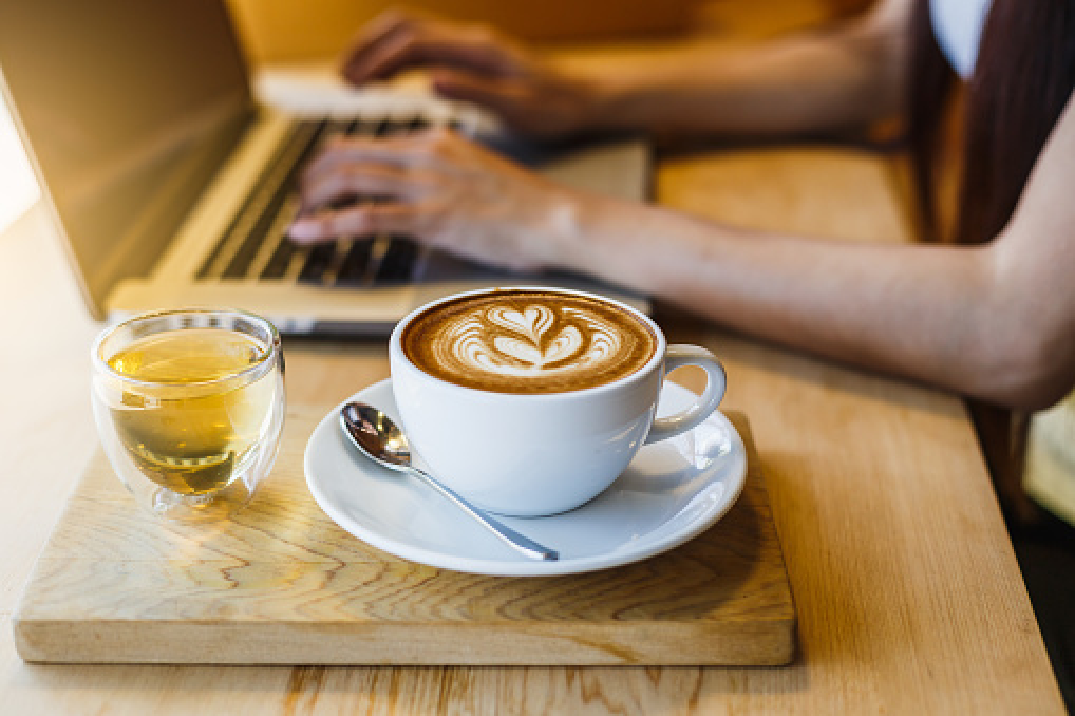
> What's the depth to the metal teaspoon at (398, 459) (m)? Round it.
0.59 m
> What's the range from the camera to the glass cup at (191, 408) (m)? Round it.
0.57 m
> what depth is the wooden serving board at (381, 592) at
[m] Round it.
0.54 m
